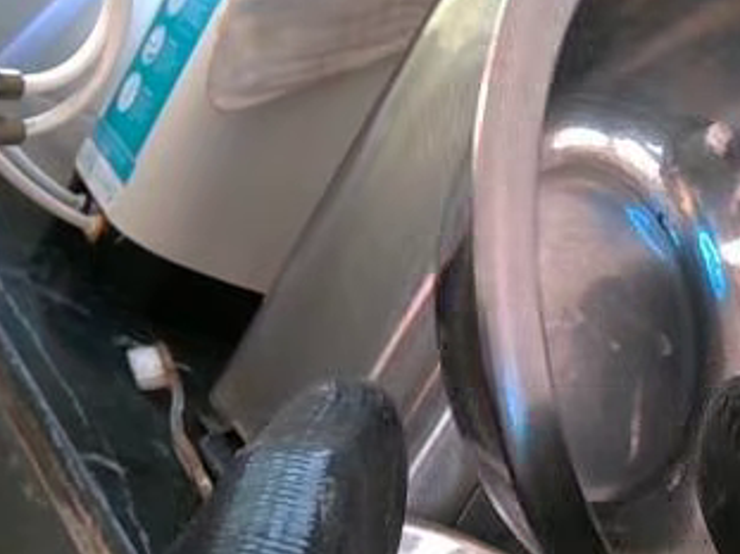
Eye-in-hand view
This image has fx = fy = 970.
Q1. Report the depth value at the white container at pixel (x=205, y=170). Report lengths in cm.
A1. I'd say 41.9 centimeters.

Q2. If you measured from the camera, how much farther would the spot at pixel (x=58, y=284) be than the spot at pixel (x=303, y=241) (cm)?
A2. 6.0 centimeters more distance.

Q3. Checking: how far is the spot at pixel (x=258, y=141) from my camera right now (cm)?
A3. Roughly 41.6 centimeters.

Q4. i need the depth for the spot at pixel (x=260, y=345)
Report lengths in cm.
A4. Approximately 36.1 centimeters.

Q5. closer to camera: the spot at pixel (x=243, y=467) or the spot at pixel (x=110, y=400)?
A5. The spot at pixel (x=243, y=467), by the look of it.

